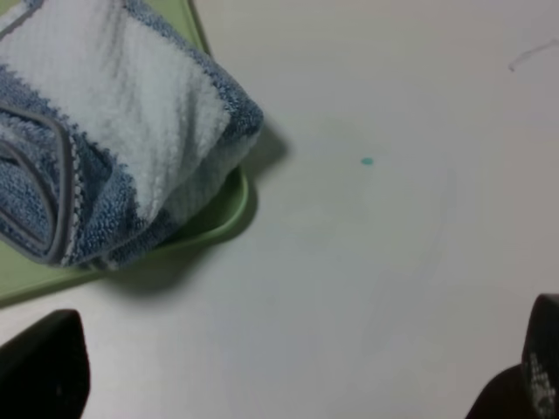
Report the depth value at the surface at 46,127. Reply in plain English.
The surface at 46,127 has a depth from the camera of 30.1 cm.
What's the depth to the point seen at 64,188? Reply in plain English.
Relative to the camera, the point seen at 64,188 sits at a depth of 27.7 cm.
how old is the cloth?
Can't tell the cloth's age from a photo.
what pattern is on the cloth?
wide blue and white stripes
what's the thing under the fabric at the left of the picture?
It's a green tray with a raised rim.
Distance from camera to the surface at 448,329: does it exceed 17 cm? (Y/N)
Y
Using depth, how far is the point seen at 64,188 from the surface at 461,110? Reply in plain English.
The real-world distance between the point seen at 64,188 and the surface at 461,110 is approximately 28.4 cm.
